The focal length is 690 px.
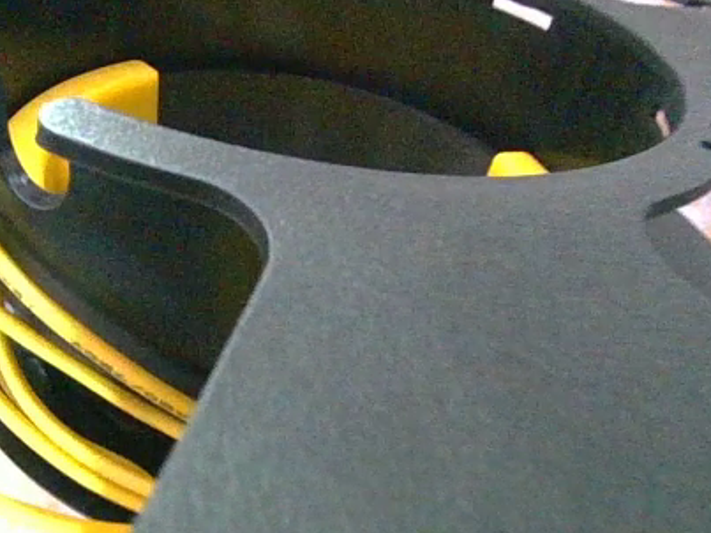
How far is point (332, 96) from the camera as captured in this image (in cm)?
18.9

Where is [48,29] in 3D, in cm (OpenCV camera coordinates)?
(-6.8, -5.3, 14.7)

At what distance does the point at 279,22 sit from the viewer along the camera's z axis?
177 mm

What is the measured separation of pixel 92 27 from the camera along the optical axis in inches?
6.17

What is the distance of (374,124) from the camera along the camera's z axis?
0.622ft

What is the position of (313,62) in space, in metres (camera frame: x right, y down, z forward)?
(-0.012, -0.055, 0.185)

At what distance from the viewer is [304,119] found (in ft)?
0.62

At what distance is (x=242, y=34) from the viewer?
6.97 inches

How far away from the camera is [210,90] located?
181mm

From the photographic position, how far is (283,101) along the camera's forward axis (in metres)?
0.19
